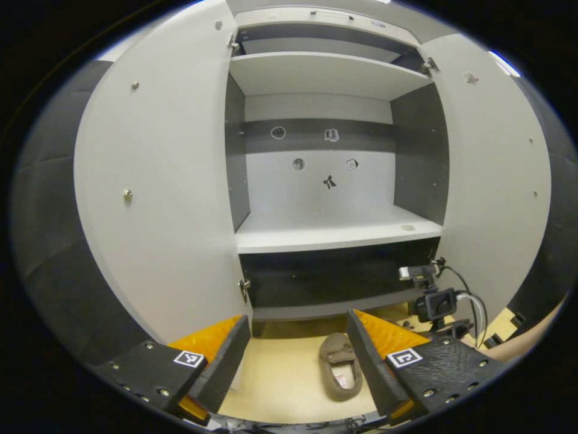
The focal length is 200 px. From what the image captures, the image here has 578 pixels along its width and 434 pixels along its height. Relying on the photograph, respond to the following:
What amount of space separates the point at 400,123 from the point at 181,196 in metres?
0.685

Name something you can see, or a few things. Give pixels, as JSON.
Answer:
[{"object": "forearm", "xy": [521, 343]}]

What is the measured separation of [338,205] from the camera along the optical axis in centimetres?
63.7

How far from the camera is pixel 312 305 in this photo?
1.354 feet

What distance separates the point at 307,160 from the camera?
23.69 inches

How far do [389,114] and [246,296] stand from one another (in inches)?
30.94

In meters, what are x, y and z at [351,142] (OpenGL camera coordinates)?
(0.210, 0.285, -0.578)

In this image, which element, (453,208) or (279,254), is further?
(279,254)

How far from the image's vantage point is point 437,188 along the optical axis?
0.379m

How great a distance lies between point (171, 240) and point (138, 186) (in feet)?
0.226

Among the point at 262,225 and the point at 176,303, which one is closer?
the point at 176,303

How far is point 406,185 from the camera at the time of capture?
533 mm

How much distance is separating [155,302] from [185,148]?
0.586 ft

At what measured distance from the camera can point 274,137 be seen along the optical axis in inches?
23.06

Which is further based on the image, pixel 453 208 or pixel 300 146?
pixel 300 146

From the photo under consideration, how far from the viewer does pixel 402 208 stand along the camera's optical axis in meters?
0.565

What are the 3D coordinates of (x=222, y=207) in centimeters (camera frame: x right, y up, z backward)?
(-10.9, 1.9, -30.1)

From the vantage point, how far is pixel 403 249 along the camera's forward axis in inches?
20.99
